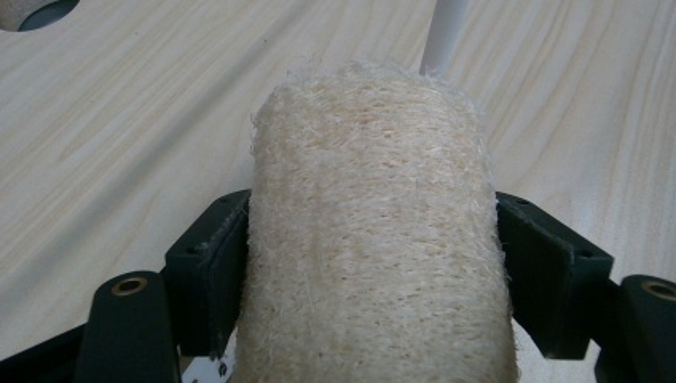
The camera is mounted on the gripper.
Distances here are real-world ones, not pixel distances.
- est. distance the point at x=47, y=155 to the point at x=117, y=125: 0.03 metres.
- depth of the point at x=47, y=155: 0.15 metres.
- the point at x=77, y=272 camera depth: 0.13 metres.
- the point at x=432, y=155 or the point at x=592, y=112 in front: The point at x=432, y=155.
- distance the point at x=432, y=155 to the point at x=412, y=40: 0.13 metres.
